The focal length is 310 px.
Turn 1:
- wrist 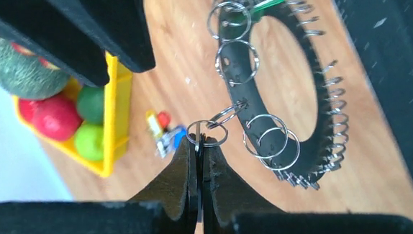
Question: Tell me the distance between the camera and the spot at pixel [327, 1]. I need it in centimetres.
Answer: Maybe 30.9 cm.

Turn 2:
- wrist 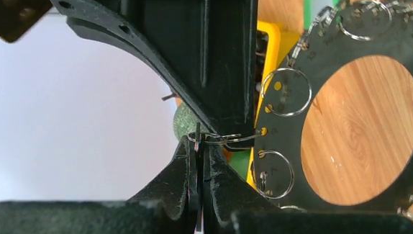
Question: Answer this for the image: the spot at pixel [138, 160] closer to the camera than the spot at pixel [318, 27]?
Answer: No

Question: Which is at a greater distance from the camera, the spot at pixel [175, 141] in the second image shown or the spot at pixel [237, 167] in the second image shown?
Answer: It would be the spot at pixel [175, 141] in the second image shown.

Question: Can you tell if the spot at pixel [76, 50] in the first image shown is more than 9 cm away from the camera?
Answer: Yes

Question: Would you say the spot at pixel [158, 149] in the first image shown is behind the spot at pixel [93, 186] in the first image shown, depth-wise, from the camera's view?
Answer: No

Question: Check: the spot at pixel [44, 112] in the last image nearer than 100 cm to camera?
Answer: Yes

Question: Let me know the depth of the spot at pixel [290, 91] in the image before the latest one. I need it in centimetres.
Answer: Close to 37.0 cm.

